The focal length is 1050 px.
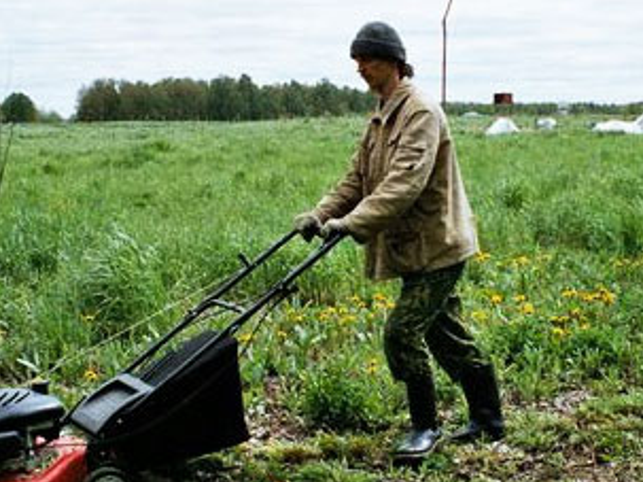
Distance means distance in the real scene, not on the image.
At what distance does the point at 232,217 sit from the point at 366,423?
24.9ft

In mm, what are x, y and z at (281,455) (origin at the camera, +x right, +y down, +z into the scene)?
(-225, 1236, 6195)

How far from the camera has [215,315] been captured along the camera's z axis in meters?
8.91

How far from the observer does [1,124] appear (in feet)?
29.6

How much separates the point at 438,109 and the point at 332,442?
2103 mm

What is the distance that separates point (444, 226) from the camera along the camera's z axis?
18.6 feet

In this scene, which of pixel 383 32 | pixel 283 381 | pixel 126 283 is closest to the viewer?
pixel 383 32

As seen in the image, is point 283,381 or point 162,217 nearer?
point 283,381

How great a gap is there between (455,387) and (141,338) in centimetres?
277

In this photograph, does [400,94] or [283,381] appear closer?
[400,94]

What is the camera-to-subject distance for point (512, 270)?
10.2 m

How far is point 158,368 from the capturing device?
233 inches

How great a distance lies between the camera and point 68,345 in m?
8.27

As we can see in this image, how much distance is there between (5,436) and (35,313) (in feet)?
12.1

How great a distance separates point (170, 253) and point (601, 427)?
19.1 ft

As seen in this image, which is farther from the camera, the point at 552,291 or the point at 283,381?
the point at 552,291

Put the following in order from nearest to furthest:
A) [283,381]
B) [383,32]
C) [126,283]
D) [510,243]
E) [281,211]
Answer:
[383,32] < [283,381] < [126,283] < [510,243] < [281,211]

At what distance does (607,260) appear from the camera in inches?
415

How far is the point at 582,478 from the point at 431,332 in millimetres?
1183

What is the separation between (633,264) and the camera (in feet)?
32.8

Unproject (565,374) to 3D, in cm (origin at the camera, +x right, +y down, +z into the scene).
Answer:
(172, 94, 730)

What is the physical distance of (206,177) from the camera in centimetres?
2090

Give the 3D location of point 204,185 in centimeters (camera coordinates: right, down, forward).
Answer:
(-205, -98, 1882)
